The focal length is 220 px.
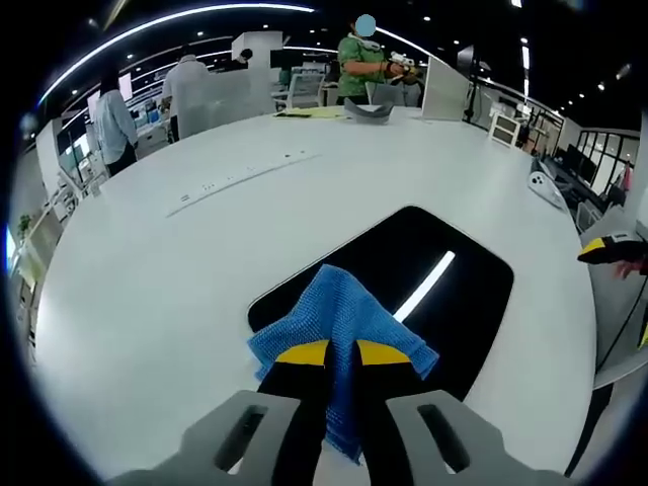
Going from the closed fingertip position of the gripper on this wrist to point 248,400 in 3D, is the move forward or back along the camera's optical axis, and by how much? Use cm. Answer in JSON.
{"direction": "back", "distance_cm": 7.1}

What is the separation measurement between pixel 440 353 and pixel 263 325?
12.8 cm

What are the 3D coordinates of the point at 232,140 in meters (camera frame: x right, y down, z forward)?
(-0.286, -0.294, 0.485)

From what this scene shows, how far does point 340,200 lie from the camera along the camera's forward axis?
26.3 centimetres

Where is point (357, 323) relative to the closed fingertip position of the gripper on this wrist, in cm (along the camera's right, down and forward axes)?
(1.6, -0.4, 0.1)

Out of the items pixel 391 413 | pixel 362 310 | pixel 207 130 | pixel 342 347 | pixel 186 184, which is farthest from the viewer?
pixel 207 130

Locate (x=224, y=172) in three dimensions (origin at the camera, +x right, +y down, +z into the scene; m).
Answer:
(-0.200, -0.133, 0.327)

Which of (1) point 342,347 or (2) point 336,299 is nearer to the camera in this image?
(1) point 342,347

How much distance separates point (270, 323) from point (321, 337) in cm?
4.5

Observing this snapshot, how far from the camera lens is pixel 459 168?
39.6 centimetres

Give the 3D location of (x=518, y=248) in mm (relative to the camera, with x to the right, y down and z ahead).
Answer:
(253, 2, 216)

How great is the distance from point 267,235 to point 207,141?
1.766 ft

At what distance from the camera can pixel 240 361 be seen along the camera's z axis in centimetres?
12.1

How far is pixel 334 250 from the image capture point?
19.4 centimetres

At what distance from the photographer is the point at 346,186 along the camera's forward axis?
289 millimetres

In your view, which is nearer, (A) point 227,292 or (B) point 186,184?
(A) point 227,292

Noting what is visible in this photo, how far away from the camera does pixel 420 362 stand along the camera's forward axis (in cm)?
11.0

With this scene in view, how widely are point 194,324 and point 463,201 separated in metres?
0.369

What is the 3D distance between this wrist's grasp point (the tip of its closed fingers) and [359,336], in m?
0.017

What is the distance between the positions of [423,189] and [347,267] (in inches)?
7.94

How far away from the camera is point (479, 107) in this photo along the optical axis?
4.338ft

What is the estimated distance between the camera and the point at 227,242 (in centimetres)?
20.3

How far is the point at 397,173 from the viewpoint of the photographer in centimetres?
33.4

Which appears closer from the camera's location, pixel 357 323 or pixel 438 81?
pixel 357 323

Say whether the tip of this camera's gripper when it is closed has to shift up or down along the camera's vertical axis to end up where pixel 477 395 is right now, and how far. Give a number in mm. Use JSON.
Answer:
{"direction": "down", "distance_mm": 58}

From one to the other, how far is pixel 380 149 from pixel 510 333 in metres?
0.415

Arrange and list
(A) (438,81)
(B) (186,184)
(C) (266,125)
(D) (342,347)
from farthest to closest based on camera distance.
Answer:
(A) (438,81), (C) (266,125), (B) (186,184), (D) (342,347)
